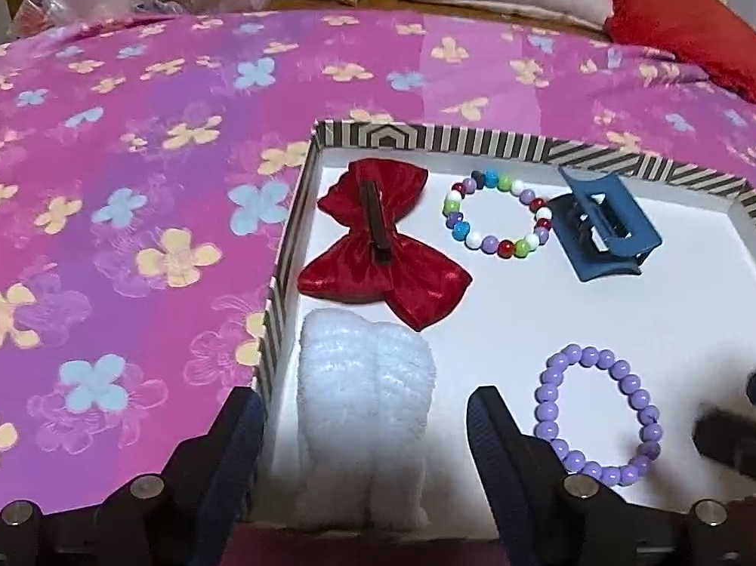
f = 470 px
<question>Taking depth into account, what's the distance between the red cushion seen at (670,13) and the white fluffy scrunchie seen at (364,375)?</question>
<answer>Approximately 81.8 cm.</answer>
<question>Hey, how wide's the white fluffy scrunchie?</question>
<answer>Around 4.2 cm across.</answer>
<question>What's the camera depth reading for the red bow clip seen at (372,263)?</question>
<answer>It's 22.1 cm away.</answer>
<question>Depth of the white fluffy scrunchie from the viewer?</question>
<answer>The camera is 14.8 cm from the white fluffy scrunchie.</answer>
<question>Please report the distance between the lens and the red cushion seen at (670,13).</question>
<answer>It's about 56.7 cm away.</answer>
